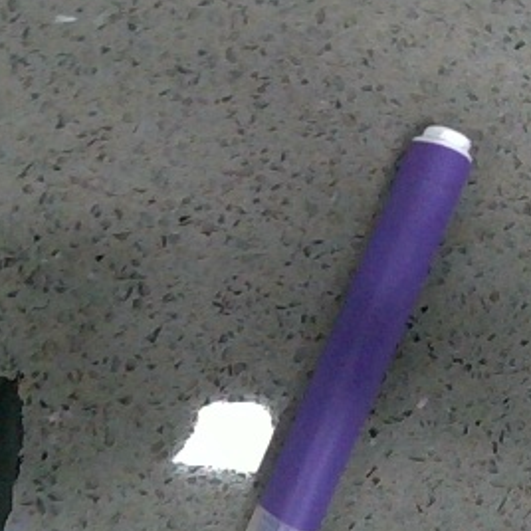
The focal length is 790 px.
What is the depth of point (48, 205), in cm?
17.2
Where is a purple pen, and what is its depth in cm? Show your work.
Position in the image: (343, 387)
Edge pixels: (305, 389), (367, 416)
Size in the image = sqrt((367 - 305)^2 + (416 - 389)^2) = 68 px
True size: about 1.5 cm
Depth = focal length * true size / size in the image = 790 * 1.5 / 68 = 17.4 cm
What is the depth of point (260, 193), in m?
0.183
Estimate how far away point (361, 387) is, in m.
0.177
